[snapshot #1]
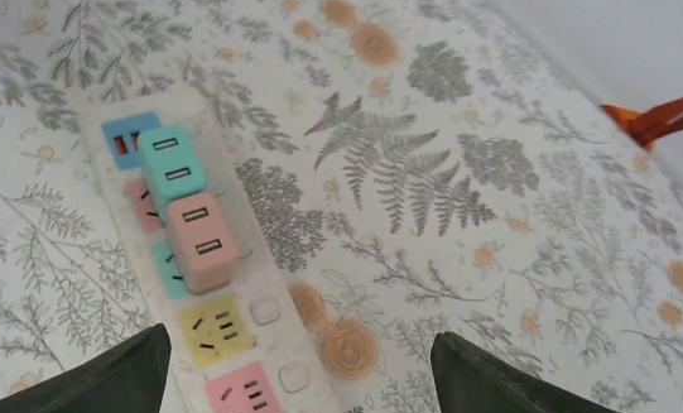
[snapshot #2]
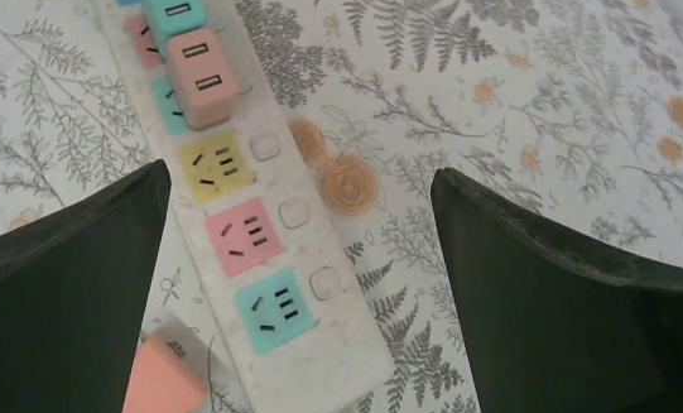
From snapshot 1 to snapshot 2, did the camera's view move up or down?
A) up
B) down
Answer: B
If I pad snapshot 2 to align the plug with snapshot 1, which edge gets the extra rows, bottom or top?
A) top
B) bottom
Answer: A
